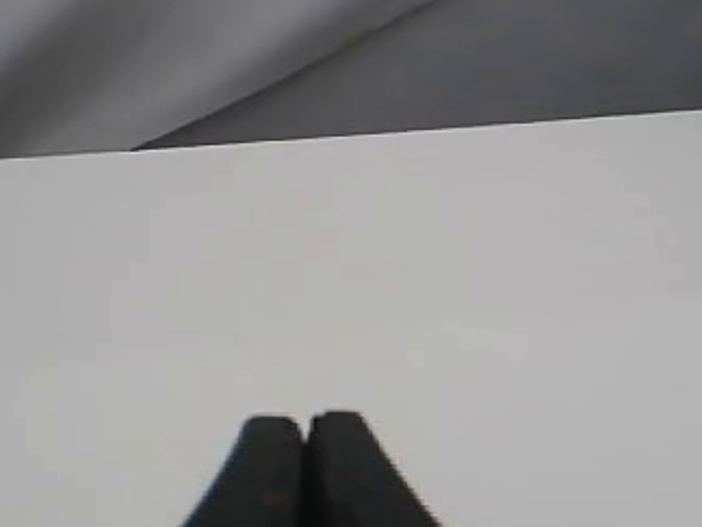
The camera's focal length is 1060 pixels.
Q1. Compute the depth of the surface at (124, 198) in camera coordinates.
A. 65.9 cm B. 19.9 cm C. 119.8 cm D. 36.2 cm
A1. A

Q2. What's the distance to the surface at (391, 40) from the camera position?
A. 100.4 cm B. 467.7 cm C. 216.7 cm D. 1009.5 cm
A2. A

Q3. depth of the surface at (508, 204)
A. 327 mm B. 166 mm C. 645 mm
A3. C

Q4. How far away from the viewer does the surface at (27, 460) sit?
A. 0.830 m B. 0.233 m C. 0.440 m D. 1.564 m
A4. C

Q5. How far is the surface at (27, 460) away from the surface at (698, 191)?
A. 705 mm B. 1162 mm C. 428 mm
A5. C

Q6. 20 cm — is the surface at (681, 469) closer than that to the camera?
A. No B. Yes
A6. A

